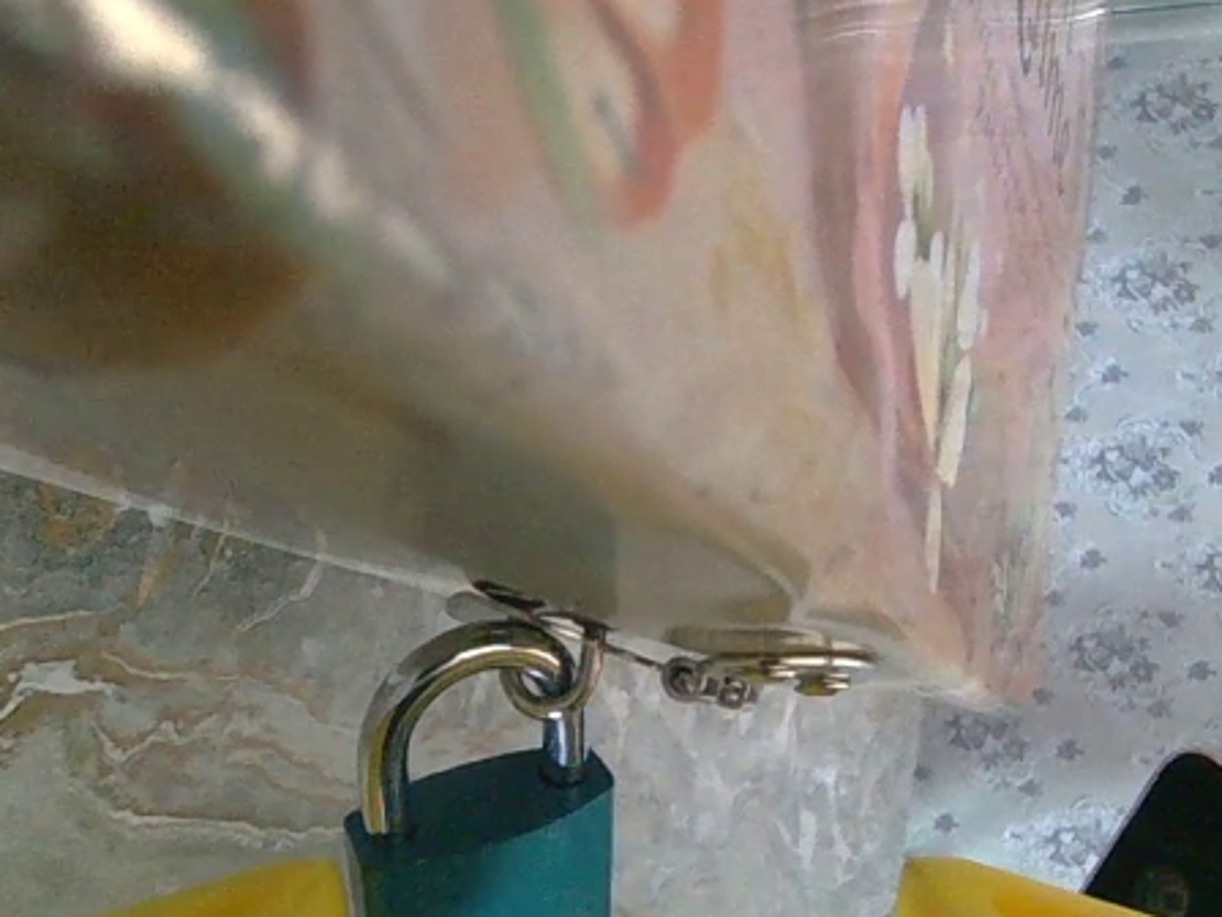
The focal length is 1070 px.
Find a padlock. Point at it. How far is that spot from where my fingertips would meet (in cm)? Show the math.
Where the fingertips would meet: pixel (623, 914), depth ≈ 9.3 cm
Padlock: pixel (481, 863), depth ≈ 9.7 cm
Forward = object depth - fingertip depth = 9.7 - 9.3 = 0.4 cm
Right of the fingertips ≈ -1.3 cm
Down from the fingertips ≈ -0.3 cm
Straight-line distance = sqrt(forward^2 + right^2 + down^2) = sqrt(0.4^2 + (-1.3)^2 + (-0.3)^2) = 1.4 cm
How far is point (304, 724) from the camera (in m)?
0.15
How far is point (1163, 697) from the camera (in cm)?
62.6
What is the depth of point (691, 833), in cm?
29.3
